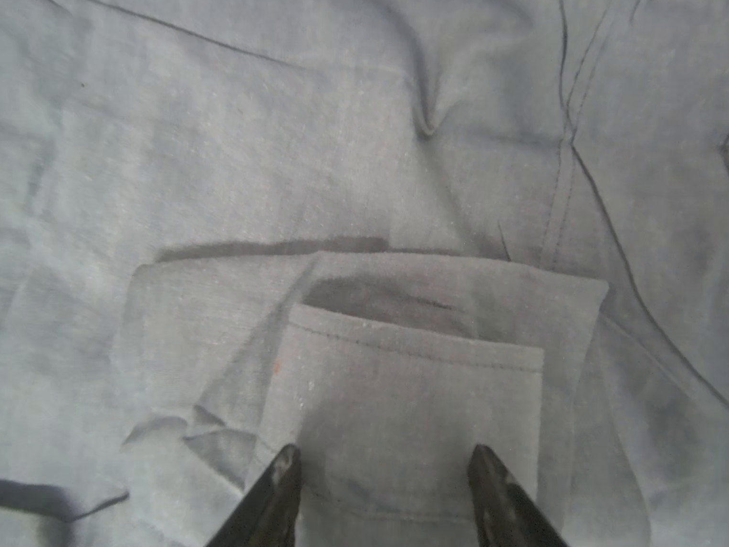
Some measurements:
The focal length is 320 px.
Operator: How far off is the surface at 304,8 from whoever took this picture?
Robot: approximately 133 mm
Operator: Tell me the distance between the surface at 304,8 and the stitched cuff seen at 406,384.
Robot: approximately 141 mm
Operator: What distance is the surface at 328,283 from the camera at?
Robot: approximately 115 mm
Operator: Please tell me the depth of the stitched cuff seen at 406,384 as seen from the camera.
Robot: approximately 93 mm
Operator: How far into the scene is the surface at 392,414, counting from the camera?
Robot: approximately 92 mm
